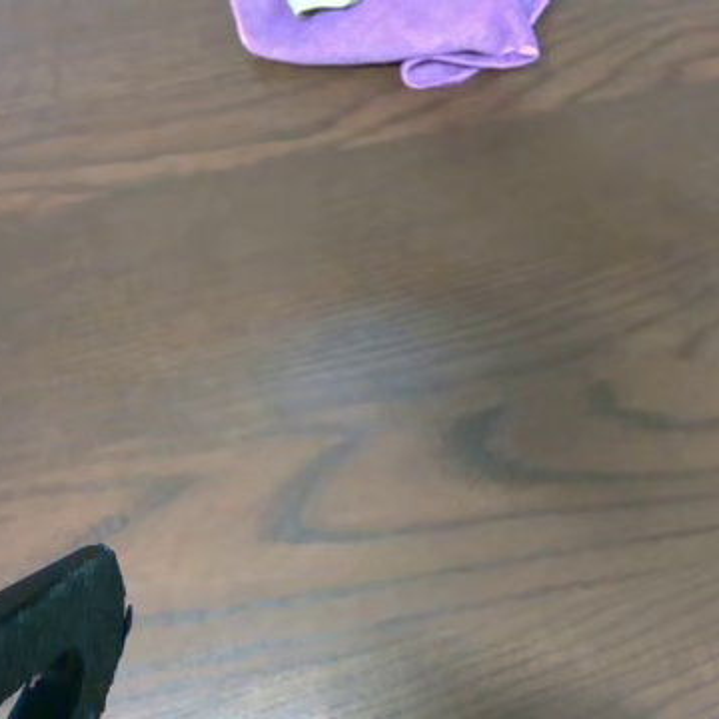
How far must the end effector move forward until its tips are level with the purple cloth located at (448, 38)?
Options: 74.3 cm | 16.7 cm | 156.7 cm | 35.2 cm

35.2 cm

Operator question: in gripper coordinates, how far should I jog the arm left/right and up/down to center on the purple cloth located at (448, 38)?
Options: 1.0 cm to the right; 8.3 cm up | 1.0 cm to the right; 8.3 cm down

1.0 cm to the right; 8.3 cm up

